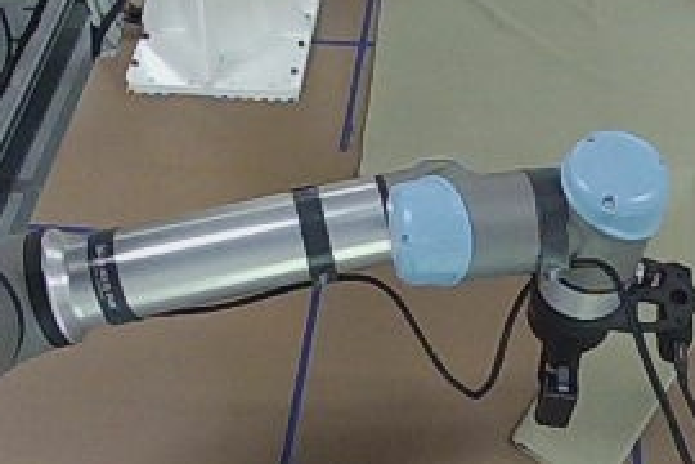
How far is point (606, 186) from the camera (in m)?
0.64
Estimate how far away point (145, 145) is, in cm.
135.2
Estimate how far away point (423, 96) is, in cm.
140.6
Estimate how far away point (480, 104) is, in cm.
139.7
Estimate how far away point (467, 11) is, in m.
1.52
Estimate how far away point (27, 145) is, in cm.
246.1
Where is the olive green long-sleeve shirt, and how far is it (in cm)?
(665, 29), 150.0 cm
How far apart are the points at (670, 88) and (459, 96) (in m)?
0.31
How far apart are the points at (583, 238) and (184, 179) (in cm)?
80.7
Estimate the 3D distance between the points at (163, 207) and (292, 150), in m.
0.19
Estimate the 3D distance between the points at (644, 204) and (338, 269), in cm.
26.4
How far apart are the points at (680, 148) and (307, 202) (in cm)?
74.5
